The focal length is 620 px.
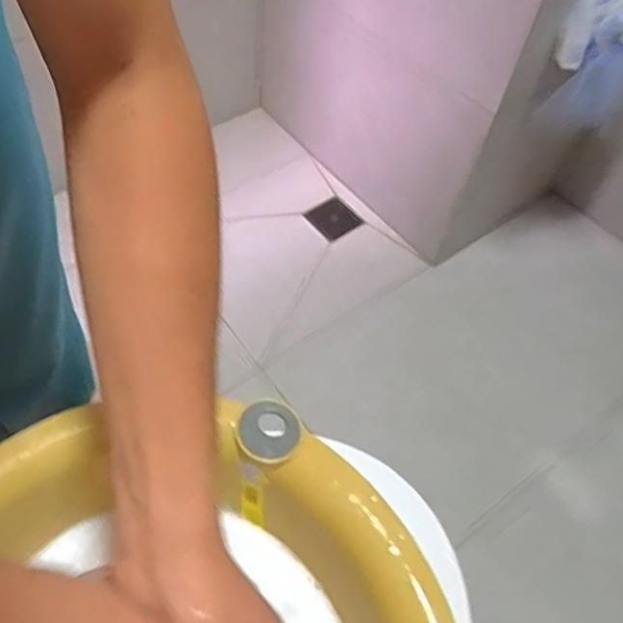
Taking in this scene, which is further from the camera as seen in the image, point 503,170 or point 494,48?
point 503,170

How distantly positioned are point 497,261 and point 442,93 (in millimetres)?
391

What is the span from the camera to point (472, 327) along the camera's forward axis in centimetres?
126.6

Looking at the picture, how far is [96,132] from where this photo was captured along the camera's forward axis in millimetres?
269

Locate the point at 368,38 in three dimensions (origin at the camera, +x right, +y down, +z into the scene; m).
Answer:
(0.103, -0.503, 1.101)

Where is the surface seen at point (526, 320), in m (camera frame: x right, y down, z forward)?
(0.413, 0.008, 1.284)

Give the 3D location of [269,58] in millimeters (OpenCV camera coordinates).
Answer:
(-93, -558, 1293)

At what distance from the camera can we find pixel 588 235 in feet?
4.51

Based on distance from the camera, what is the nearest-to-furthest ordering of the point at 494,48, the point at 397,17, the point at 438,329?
the point at 494,48 → the point at 397,17 → the point at 438,329

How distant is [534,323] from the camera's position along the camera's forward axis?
1.28 meters

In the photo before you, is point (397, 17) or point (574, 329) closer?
point (397, 17)

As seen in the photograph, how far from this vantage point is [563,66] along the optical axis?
907 millimetres

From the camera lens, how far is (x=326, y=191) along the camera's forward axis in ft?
4.54

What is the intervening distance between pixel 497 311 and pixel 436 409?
240mm

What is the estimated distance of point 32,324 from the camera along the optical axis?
0.58m

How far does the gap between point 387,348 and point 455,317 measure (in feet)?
0.48

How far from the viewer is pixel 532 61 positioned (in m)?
0.96

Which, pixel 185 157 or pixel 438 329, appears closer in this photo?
pixel 185 157

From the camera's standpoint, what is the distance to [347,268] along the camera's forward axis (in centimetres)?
131.7

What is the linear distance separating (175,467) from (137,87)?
0.17 m

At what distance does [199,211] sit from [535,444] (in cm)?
104.2

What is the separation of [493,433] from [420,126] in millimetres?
571

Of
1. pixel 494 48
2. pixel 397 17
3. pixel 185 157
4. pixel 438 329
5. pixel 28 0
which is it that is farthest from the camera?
pixel 438 329
